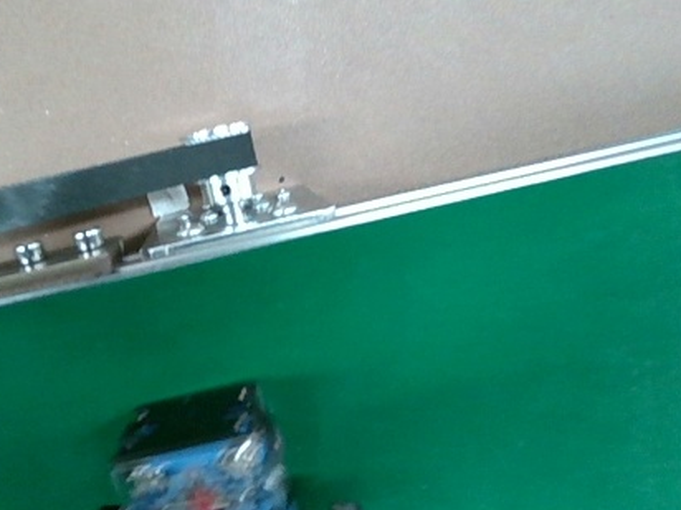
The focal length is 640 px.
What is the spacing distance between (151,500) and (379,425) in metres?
0.06

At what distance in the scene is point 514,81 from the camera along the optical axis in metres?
0.23

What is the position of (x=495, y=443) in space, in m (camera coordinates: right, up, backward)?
(0.042, -0.052, -0.178)

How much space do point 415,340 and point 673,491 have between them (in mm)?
94

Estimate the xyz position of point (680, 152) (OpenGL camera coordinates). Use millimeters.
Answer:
(84, 25, -170)

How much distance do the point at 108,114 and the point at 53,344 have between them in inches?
3.49

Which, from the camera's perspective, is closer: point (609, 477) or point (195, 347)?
point (195, 347)

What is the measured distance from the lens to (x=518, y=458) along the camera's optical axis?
7.09 inches

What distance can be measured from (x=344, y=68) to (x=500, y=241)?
0.292ft

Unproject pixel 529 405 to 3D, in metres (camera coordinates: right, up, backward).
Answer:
(0.051, -0.041, -0.177)

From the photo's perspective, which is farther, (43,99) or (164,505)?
(43,99)

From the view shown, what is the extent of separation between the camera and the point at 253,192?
0.613 feet

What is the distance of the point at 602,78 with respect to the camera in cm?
24.0

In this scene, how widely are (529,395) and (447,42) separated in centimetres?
12.1

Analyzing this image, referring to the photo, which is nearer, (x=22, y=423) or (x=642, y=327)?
(x=22, y=423)

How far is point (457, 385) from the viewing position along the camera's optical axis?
0.17m

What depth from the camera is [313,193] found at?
209 millimetres

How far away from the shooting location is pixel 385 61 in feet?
0.73

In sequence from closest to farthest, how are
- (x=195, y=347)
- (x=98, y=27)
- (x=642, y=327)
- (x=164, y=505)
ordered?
(x=164, y=505)
(x=195, y=347)
(x=642, y=327)
(x=98, y=27)

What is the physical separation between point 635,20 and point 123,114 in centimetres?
17.9

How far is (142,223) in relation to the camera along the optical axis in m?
0.20

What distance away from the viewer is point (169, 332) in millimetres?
154

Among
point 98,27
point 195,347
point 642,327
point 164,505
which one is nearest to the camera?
point 164,505
